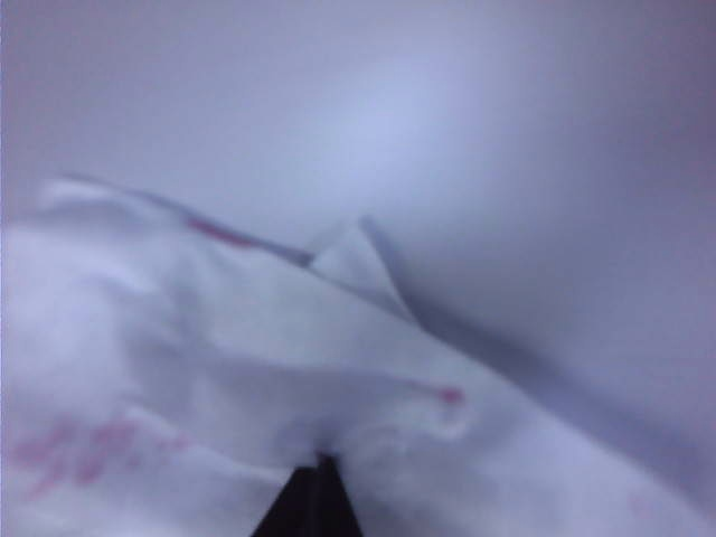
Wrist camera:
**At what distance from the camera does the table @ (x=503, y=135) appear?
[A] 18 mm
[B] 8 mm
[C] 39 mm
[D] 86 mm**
D

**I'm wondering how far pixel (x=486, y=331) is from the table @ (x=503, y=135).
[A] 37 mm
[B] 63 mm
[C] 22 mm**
A

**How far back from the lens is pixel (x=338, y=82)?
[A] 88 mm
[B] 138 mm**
A

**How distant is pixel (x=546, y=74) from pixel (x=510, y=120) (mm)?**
9 mm

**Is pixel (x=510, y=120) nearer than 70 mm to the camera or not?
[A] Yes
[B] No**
B

